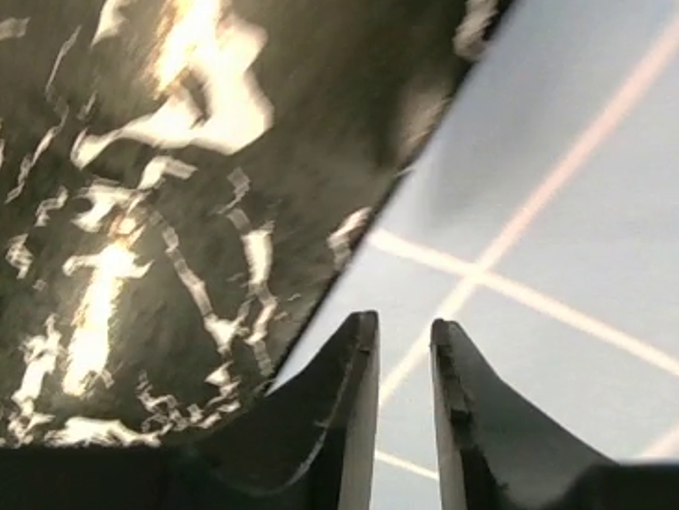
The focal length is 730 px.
Estimate the camera's range to the spot at pixel 618,293. [metres] A rough figure will do. Leave out the unit.
0.18
How far does the spot at pixel 665,290 lie from the point of view of this shot, in metres? A rough figure will do. Leave out the unit.
0.18
closer to camera: the spot at pixel 312,368 or the spot at pixel 89,429?
spot at pixel 312,368
Depth estimate for the spot at pixel 91,492, please. [metres] A rough figure will do. Leave out the unit.
0.03
Camera distance of the spot at pixel 8,379, in metres? A rough figure will do. Leave out the unit.
0.24
